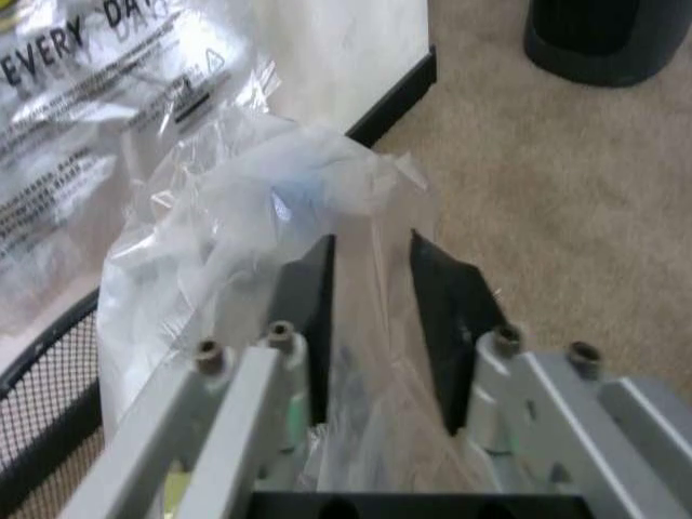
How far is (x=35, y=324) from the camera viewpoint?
318mm

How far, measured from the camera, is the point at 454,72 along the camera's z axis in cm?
66.4

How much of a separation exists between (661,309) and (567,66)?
338 millimetres

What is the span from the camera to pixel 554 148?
517 mm

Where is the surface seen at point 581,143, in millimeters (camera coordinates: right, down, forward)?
(348, -130, 510)

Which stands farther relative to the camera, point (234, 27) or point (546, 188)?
point (546, 188)

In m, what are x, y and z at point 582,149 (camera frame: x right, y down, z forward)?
(0.345, -0.121, 0.504)

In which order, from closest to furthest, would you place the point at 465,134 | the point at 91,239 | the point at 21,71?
1. the point at 21,71
2. the point at 91,239
3. the point at 465,134

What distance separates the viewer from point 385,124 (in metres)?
0.620

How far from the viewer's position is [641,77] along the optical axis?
0.529m

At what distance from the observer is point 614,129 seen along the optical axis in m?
0.507

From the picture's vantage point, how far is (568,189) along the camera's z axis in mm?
476

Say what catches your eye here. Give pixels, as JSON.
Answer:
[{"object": "garbage bag", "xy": [270, 216]}]

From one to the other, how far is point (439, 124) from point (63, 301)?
1.801ft

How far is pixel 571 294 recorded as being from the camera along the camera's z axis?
0.407 meters

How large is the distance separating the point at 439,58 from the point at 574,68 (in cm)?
23.8

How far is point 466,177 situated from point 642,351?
0.268m

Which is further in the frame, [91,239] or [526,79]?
[526,79]
